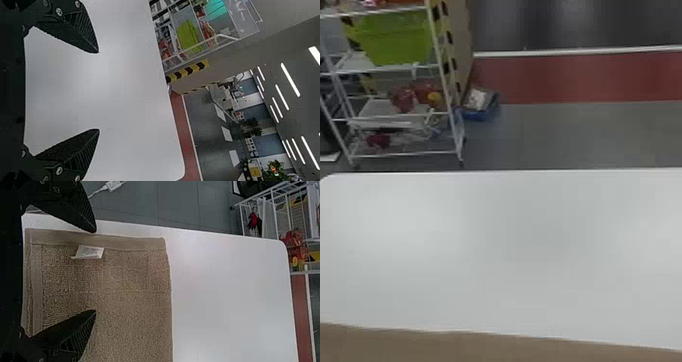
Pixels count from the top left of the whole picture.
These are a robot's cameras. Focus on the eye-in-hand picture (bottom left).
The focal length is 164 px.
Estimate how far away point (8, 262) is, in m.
0.091
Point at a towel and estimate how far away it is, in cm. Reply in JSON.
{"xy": [128, 294], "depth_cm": 21.5}
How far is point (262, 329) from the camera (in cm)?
35.6
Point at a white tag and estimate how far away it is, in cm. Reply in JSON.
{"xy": [89, 252], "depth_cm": 19.4}
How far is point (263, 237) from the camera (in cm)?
159.8
